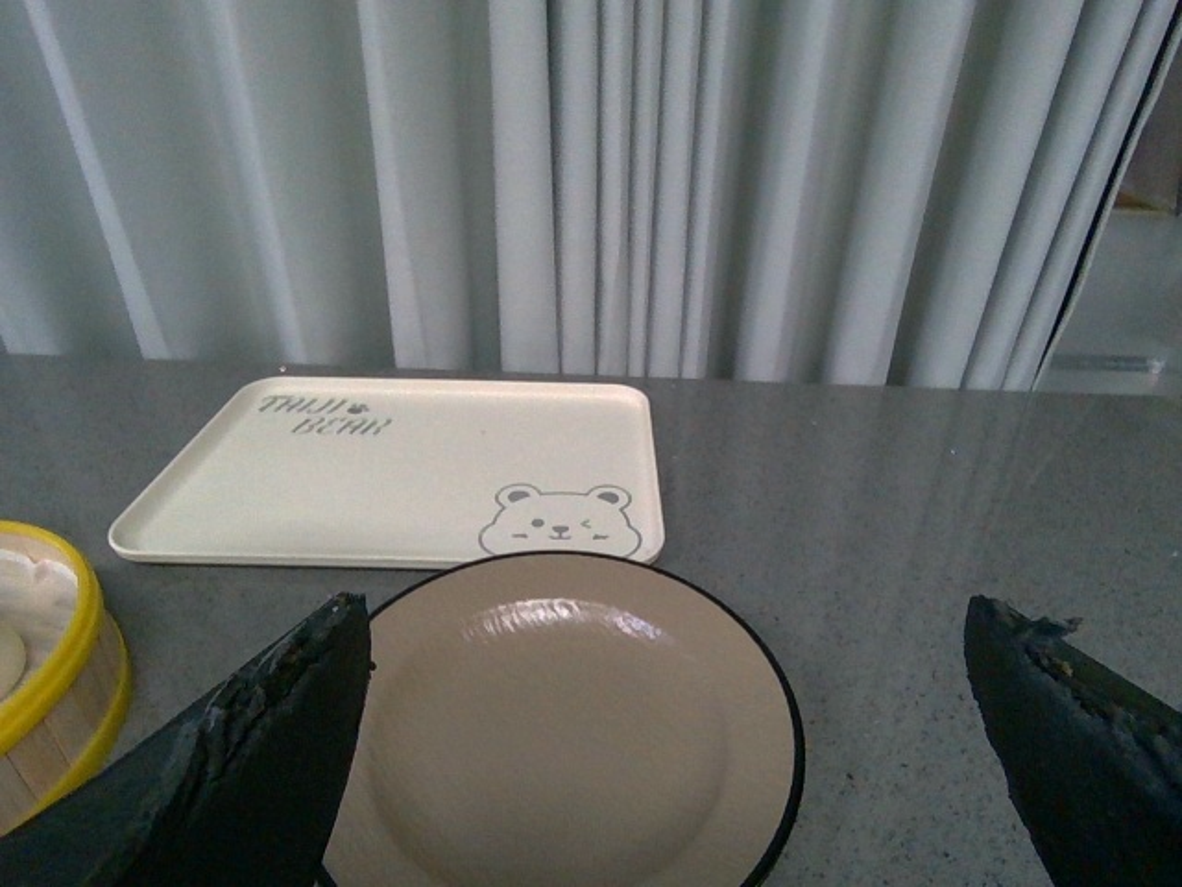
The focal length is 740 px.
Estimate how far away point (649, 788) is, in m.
0.328
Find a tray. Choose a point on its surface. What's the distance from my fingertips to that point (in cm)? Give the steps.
Where the fingertips would meet: at (649, 617), depth ≈ 10.0 cm
Tray: at (314, 472), depth ≈ 57.5 cm
Forward = object depth - fingertip depth = 57.5 - 10.0 = 47.5 cm
Right of the fingertips ≈ -22.5 cm
Down from the fingertips ≈ -0.7 cm
Total distance = √(forward² + right² + down²) = √(47.5² + (-22.5)² + (-0.7)²) = 52.6 cm
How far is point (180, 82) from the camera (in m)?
0.637
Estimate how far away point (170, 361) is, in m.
0.760
